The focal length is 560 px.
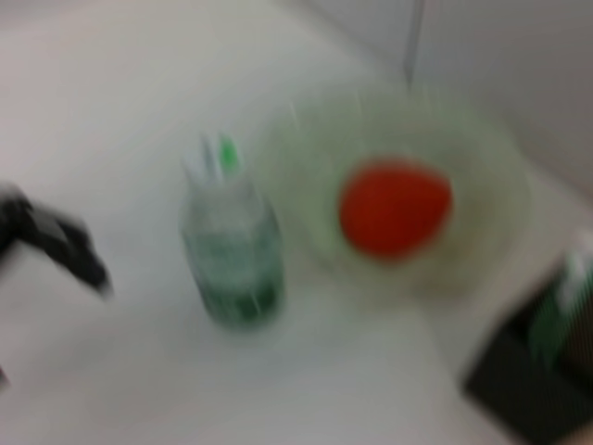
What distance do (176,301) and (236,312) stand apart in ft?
0.224

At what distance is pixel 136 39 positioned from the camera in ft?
2.423

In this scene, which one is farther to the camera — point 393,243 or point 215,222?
point 393,243

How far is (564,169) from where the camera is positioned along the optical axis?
1.595 feet

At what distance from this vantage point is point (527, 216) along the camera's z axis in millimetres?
500

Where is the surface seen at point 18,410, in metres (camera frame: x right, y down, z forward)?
(-0.202, 0.133, 0.404)

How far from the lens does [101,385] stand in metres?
0.411

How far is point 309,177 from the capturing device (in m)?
0.500

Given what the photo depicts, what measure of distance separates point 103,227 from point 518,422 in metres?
0.377

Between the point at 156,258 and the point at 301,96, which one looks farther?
the point at 301,96

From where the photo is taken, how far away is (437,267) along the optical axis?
1.503ft

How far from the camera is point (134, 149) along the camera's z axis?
1.944 feet

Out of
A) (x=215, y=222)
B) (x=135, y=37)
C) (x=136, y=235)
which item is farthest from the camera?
(x=135, y=37)

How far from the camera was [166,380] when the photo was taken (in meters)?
0.410

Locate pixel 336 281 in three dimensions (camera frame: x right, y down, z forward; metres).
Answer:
(0.028, 0.047, 0.459)

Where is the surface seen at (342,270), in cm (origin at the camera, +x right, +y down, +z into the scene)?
(3.2, 3.8, 45.9)

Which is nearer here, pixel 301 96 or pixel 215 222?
pixel 215 222

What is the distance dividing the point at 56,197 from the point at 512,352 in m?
0.434

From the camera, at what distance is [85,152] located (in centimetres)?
59.3

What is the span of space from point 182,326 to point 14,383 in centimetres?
12.6

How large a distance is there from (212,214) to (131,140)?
30.1 centimetres

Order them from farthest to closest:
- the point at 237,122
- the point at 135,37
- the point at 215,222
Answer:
the point at 135,37 > the point at 237,122 > the point at 215,222

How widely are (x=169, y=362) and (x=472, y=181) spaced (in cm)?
29.9
